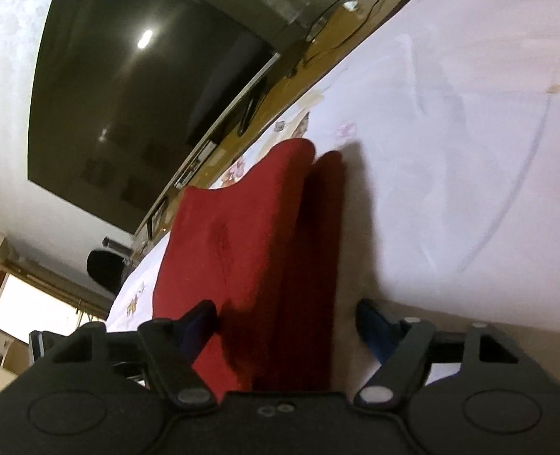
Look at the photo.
Which is further into the scene, the large dark TV screen at (136, 97) or the sheet at (482, 167)?
=> the large dark TV screen
Is it pixel (99, 60) or pixel (99, 248) that's farther from the camera?
=> pixel (99, 248)
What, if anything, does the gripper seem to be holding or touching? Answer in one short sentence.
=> The gripper's left finger seems to be touching or right up against a piece of red fabric.
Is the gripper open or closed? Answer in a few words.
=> Open, with its fingers apart.
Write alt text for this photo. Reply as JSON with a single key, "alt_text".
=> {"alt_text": "Tilted view past black gripper fingers of a folded red cloth standing on a white sheet, with a large dark TV screen behind it."}
Quick one: depth of pixel (157, 172)? No need to be exact.
=> 1118 mm
